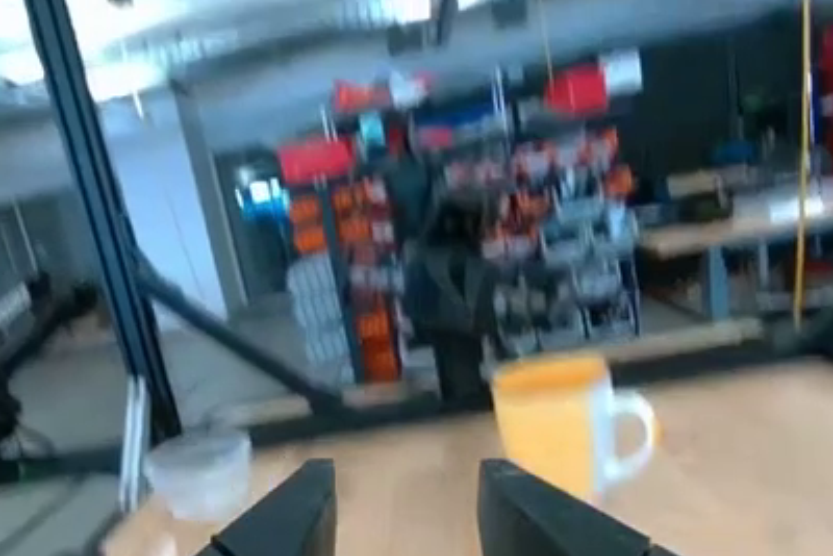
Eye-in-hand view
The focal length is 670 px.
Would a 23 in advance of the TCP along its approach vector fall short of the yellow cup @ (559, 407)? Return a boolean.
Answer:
False
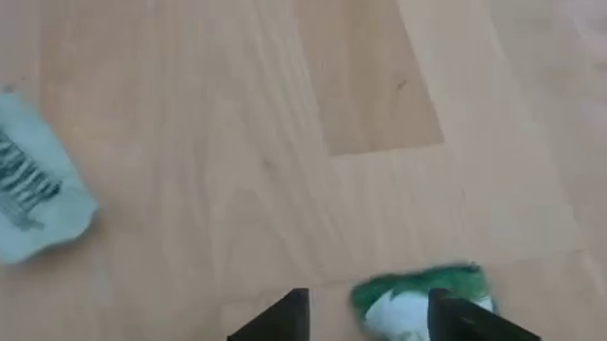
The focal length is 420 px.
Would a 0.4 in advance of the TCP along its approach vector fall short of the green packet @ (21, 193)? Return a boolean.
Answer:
True
